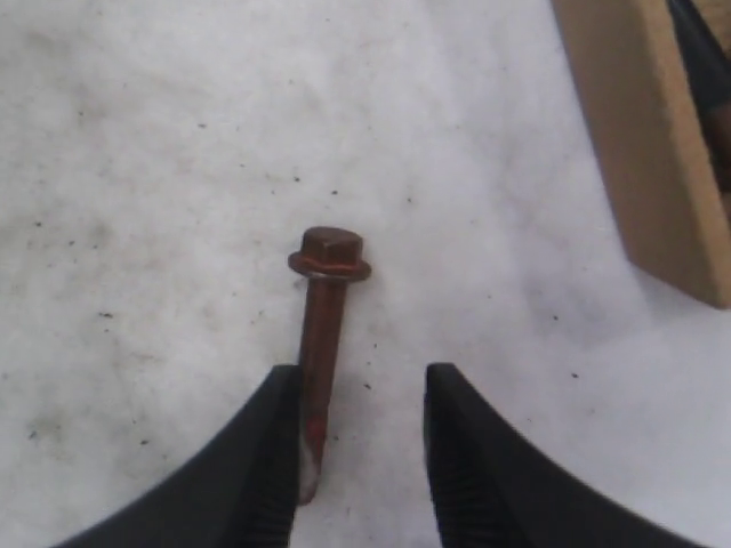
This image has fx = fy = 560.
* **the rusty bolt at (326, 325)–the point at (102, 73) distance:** 7.9 cm
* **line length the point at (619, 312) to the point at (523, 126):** 6.0 cm
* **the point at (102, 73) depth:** 13.1 cm
